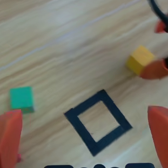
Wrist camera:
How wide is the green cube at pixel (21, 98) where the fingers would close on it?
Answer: That'd be about 4.2 cm.
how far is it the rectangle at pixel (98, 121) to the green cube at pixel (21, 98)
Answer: About 15.6 cm.
